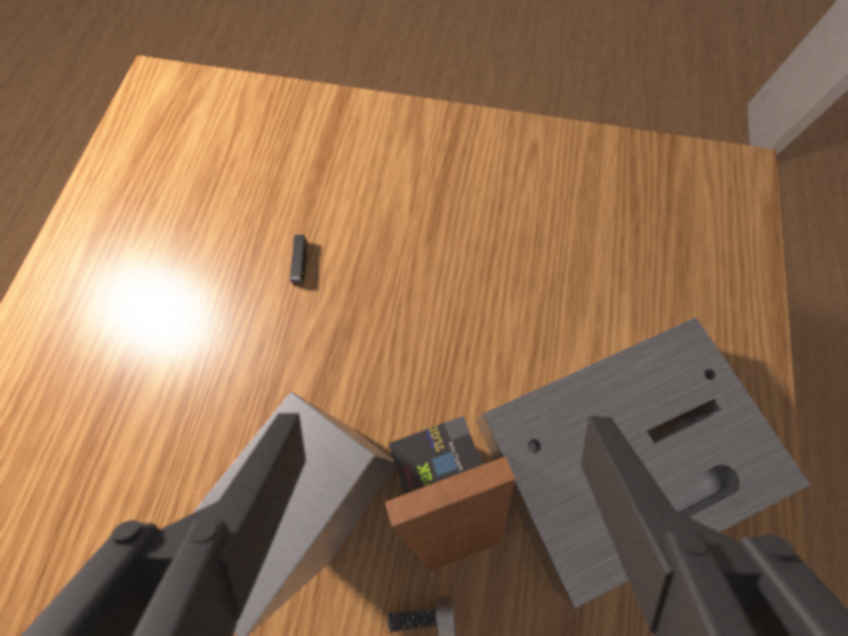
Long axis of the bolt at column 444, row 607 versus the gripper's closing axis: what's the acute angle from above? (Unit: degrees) 6 deg
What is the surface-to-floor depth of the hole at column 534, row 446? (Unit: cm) 2.1cm
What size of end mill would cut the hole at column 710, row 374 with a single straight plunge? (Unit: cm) 1.0cm
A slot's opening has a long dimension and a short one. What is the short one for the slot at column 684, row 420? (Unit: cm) 1.2cm
